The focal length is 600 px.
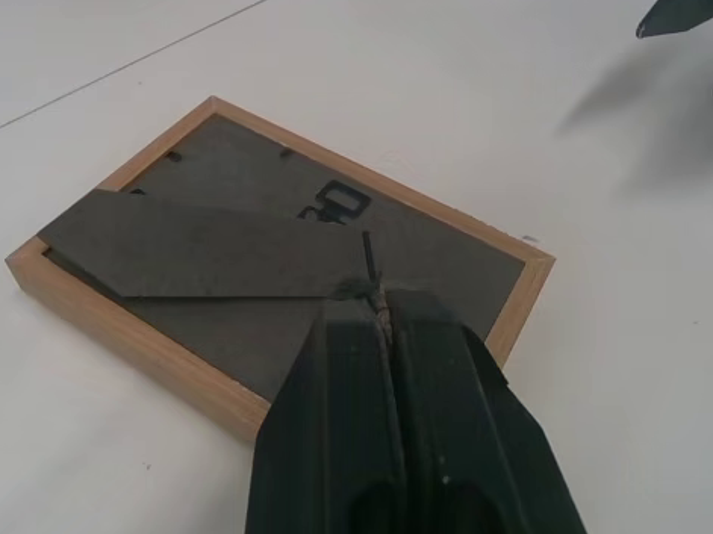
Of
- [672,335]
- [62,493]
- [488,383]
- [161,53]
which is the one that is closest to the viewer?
[488,383]

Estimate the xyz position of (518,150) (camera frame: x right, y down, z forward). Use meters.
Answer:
(0.076, -0.055, 0.285)

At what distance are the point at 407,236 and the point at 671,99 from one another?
202mm

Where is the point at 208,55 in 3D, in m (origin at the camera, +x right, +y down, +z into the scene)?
(-0.078, -0.111, 0.306)

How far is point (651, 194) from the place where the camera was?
27.6cm

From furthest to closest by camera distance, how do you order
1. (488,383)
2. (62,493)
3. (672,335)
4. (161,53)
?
(161,53) → (672,335) → (62,493) → (488,383)

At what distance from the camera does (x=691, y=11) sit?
26.8cm

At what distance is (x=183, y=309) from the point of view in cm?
18.3

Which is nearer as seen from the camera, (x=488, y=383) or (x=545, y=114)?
(x=488, y=383)

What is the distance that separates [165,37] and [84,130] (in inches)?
3.19

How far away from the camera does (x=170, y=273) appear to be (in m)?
0.186

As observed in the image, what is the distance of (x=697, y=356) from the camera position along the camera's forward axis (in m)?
0.228

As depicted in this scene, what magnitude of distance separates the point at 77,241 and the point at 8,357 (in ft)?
0.152

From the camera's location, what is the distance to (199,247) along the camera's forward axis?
0.636ft

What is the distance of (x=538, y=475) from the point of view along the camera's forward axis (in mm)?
62

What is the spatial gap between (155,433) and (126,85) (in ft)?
0.592

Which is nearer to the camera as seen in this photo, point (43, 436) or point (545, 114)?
point (43, 436)

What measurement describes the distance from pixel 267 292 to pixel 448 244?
0.067 meters

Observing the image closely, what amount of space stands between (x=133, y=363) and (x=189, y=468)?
1.51 inches

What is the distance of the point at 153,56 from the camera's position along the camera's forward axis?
0.985 ft

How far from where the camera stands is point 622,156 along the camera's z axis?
11.42 inches

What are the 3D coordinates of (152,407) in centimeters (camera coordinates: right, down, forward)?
(-6.5, 4.5, 18.9)

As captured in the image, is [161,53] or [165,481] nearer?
[165,481]
